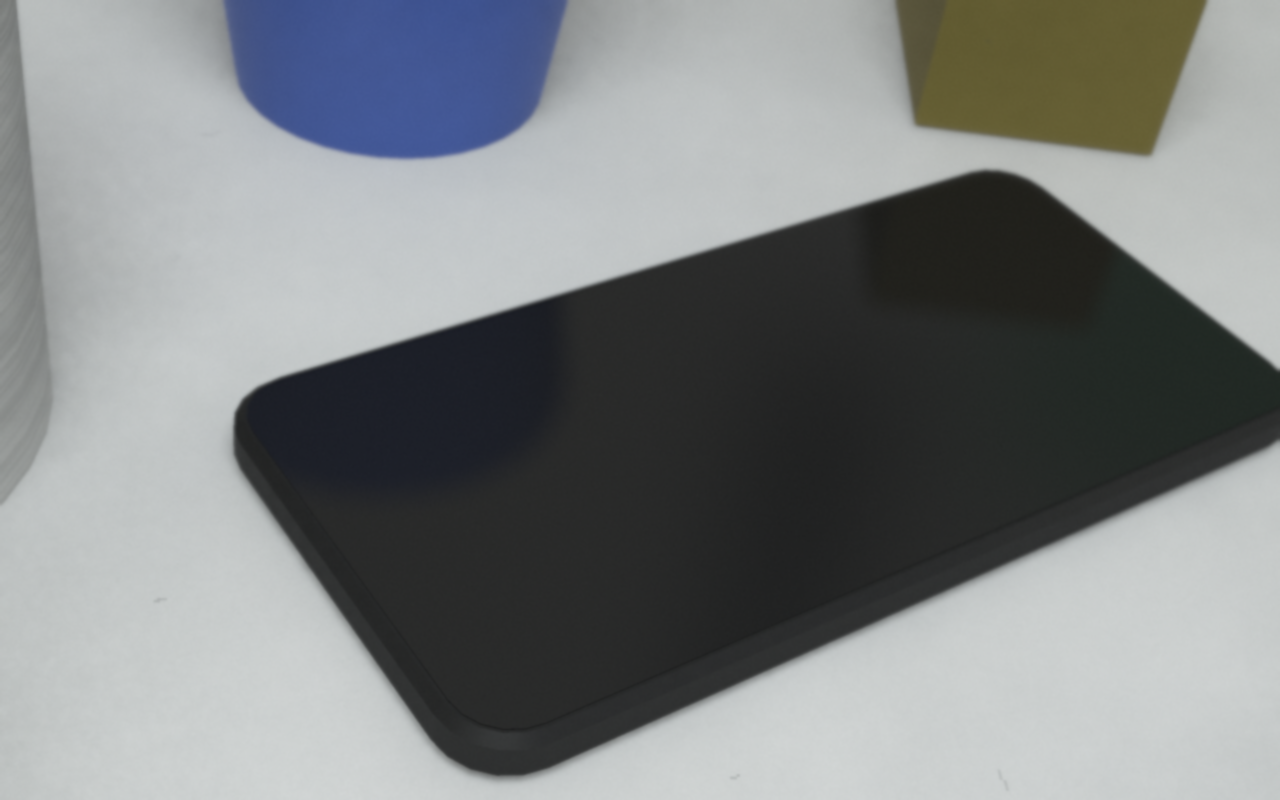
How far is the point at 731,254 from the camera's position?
0.32 metres

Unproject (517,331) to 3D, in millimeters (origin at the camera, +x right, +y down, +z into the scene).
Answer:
(-19, -11, 291)

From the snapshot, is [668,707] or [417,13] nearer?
[668,707]

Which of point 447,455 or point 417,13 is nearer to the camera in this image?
point 447,455

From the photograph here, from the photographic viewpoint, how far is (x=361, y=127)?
1.091 ft

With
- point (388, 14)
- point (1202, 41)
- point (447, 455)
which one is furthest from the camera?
point (1202, 41)

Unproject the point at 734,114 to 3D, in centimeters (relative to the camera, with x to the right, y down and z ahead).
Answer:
(1.8, -5.6, 36.6)

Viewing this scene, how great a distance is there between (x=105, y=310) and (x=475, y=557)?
0.08 metres

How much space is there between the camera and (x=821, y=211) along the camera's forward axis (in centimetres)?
34.3

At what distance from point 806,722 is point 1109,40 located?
0.554 ft

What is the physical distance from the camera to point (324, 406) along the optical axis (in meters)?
0.27

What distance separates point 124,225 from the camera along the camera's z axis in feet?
1.02

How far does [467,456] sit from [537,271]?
5.9 cm

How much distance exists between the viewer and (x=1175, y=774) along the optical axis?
0.823 ft

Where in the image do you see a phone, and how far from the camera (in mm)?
(737,456), 276 mm

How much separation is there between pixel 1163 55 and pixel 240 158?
175 mm

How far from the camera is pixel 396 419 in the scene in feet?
0.89

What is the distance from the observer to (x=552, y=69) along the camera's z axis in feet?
1.21
